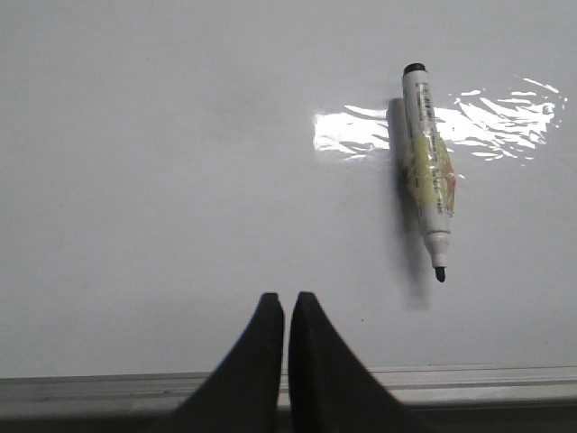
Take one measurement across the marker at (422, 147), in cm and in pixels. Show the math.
Real size ≈ 10.7 cm
Endpoints: (403, 73), (448, 244)
Size in pixels = √((448 − 403)² + (244 − 73)²) = 177 px
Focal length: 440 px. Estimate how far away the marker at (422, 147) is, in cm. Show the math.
Distance from the camera = focal length × real size / size in pixels = 440 × 10.7 / 177 = 26.6 cm
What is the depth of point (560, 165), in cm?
27.7
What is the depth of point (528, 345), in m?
0.242
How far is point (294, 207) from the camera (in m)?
0.266
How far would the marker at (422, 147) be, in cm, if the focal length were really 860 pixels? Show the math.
Distance from the camera = focal length × real size / size in pixels = 860 × 10.7 / 177 = 52.0 cm
